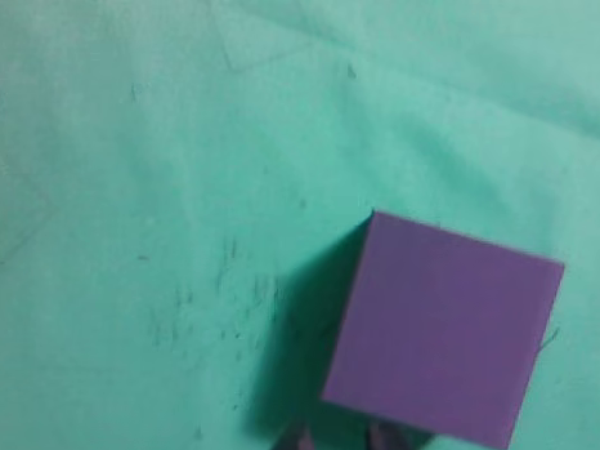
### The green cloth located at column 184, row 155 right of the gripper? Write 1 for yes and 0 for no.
0

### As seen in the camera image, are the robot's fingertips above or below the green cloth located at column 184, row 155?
below

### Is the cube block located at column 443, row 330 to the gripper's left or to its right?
right

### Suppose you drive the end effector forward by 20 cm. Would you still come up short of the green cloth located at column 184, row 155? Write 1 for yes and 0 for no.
0

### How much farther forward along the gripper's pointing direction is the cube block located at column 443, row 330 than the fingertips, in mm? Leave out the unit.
55

